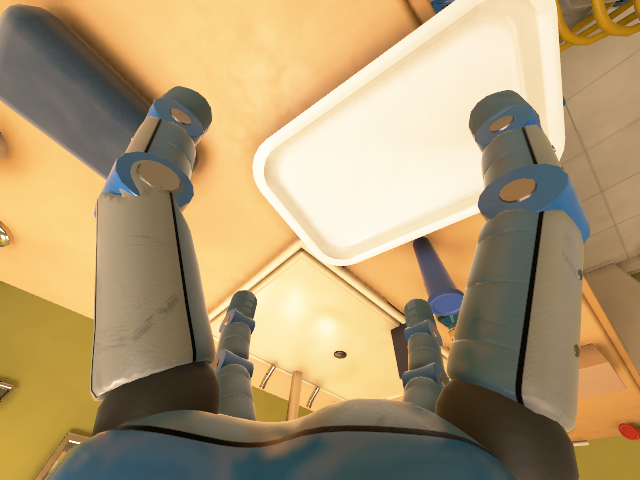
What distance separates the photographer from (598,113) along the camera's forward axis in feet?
3.565

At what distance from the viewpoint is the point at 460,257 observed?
1.523ft

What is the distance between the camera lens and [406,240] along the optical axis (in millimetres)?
410

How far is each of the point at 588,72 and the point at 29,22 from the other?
1.653 meters

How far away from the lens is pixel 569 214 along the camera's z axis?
0.172 feet

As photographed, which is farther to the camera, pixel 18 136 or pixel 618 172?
pixel 618 172

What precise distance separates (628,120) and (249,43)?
1704mm

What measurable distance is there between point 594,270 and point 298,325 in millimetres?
2135

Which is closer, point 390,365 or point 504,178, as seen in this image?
point 504,178

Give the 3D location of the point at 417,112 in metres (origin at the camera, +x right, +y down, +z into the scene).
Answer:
(0.126, -0.165, 0.315)

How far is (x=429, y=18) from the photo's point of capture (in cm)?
26.5

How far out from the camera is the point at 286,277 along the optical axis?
50.0 centimetres

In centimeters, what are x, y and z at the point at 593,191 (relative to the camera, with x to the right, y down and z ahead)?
(146.1, -25.9, 130.4)

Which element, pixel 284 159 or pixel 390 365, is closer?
pixel 284 159

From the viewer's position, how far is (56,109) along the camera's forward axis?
28.7 centimetres

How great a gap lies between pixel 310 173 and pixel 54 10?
344mm

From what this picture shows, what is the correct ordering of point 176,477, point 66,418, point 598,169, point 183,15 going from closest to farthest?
point 176,477
point 183,15
point 598,169
point 66,418

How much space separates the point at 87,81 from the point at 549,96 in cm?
51.9

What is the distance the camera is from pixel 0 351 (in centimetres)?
128.9

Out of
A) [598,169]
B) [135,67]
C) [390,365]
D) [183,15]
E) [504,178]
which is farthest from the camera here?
[598,169]

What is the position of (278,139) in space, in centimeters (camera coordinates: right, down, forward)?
(-5.5, -13.3, 32.3)

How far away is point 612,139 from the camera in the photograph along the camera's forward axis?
3.762 ft

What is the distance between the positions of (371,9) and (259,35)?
0.127m
